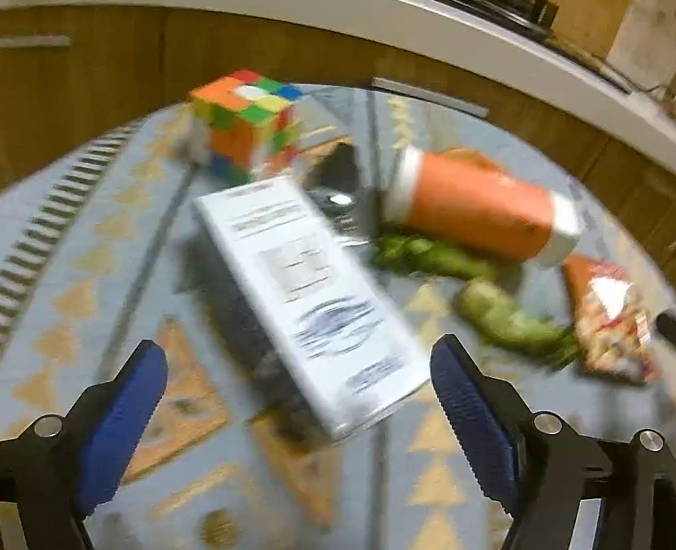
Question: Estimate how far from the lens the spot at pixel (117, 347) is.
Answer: 17.0cm

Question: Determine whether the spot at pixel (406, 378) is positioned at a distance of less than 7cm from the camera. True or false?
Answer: false

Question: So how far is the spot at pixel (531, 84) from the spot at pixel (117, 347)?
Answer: 47.1cm

